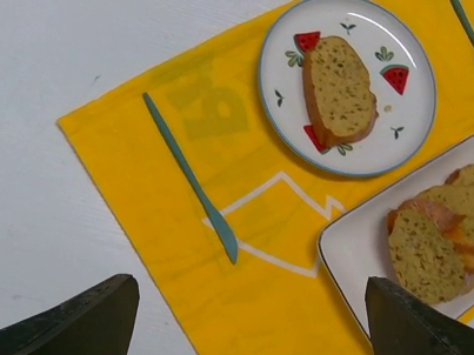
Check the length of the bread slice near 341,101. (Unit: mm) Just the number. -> 114
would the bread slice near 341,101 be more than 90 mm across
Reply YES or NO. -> NO.
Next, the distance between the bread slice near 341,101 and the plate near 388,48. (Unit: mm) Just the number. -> 108
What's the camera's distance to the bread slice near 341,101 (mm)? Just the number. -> 477
